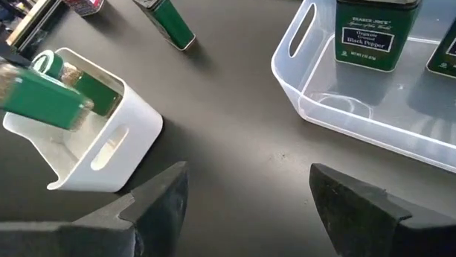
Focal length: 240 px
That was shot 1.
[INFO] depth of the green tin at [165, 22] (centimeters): 32
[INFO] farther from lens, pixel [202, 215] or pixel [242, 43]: pixel [242, 43]
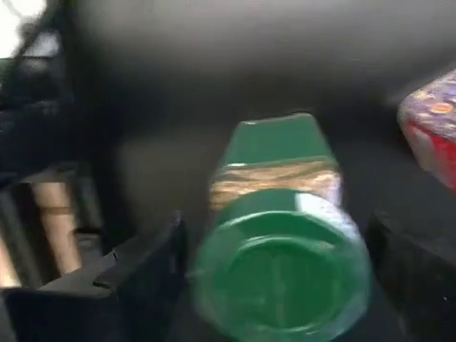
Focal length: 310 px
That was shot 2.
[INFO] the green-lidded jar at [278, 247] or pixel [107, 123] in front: green-lidded jar at [278, 247]
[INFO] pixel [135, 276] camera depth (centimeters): 7
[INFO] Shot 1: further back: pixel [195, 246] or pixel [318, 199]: pixel [195, 246]
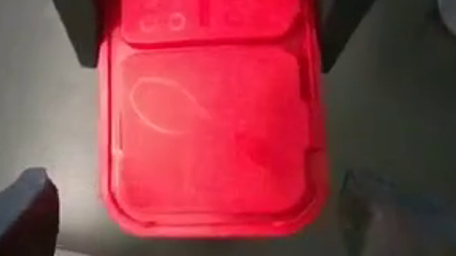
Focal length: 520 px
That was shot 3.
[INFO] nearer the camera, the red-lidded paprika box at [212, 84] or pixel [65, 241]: red-lidded paprika box at [212, 84]
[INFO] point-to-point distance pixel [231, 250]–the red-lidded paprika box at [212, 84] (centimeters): 17
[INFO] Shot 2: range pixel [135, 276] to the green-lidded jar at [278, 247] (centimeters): 3
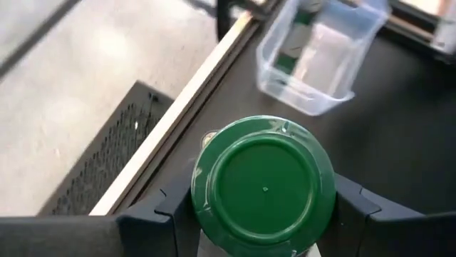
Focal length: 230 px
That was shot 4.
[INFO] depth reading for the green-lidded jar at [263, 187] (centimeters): 7
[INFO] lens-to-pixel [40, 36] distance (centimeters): 132
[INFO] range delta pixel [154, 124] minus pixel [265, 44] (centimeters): 30
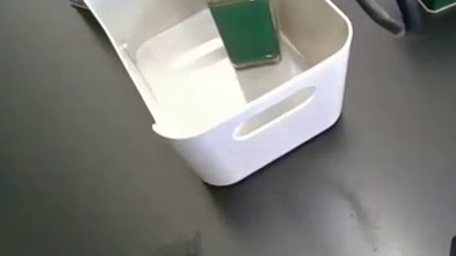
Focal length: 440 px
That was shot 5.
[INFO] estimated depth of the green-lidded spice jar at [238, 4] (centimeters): 32
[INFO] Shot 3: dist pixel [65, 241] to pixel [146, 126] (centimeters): 17
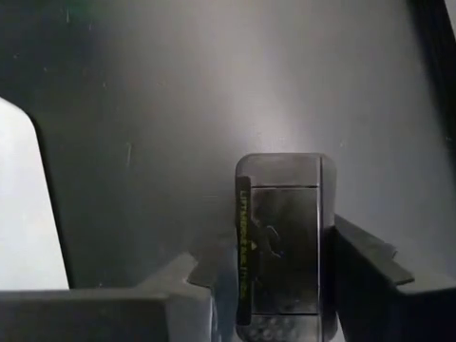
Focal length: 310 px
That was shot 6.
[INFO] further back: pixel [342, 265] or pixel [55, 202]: pixel [55, 202]
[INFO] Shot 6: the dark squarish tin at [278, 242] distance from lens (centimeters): 9
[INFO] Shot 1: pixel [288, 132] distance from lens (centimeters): 25
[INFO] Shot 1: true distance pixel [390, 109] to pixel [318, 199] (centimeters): 18
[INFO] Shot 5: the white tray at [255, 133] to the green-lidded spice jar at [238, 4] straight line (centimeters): 10
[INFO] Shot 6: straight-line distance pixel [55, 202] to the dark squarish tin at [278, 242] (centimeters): 14
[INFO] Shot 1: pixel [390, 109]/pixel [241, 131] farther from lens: pixel [241, 131]
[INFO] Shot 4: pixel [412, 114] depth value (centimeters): 38
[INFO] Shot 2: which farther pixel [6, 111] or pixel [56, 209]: pixel [56, 209]
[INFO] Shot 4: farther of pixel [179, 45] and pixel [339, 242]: pixel [179, 45]
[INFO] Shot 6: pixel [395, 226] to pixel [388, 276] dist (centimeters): 12
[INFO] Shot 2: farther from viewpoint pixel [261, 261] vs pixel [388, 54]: pixel [388, 54]
